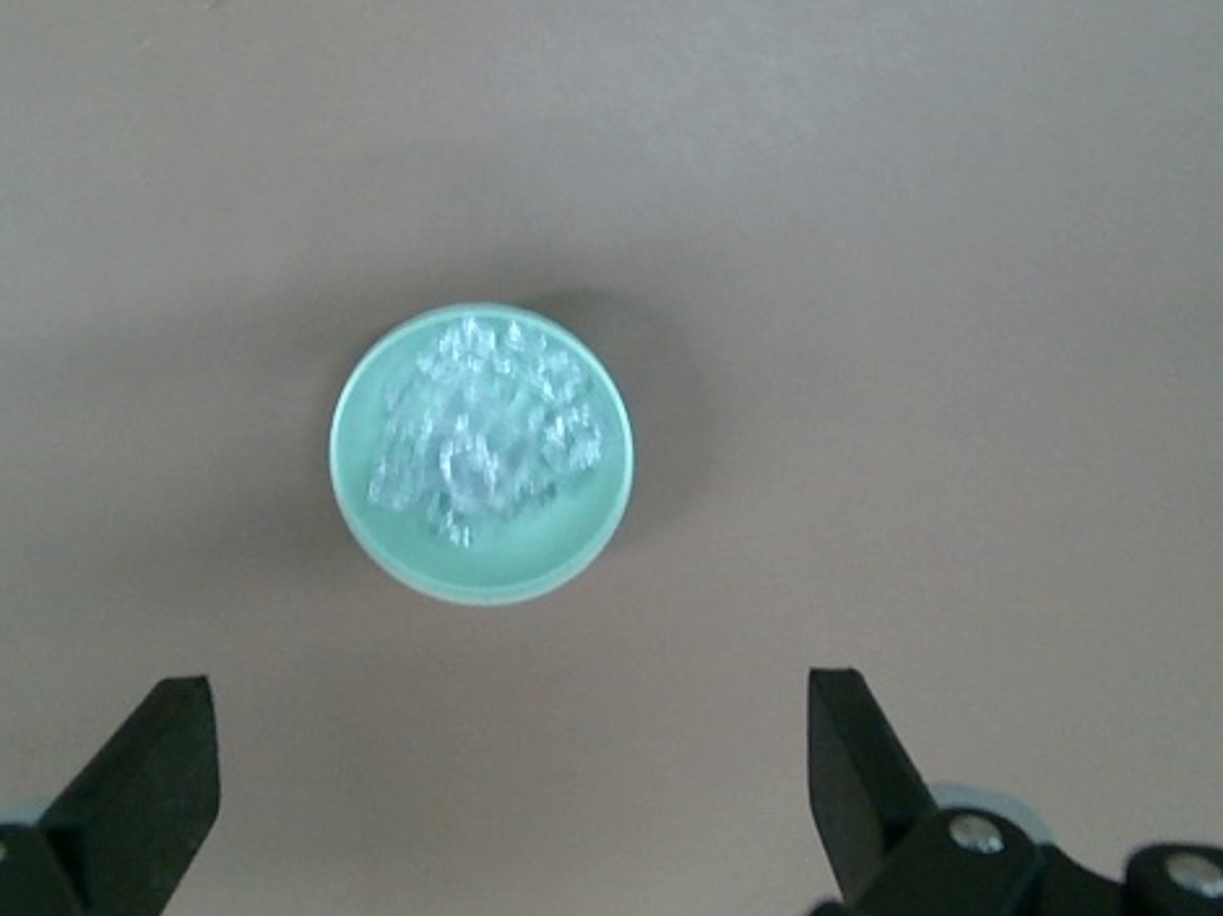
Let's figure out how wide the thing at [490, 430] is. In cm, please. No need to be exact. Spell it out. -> Eleven centimetres
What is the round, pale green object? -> A bowl or cup
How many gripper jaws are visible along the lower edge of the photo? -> Two jaws
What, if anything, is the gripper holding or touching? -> The gripper is not holding anything, as its jaws are open and empty.
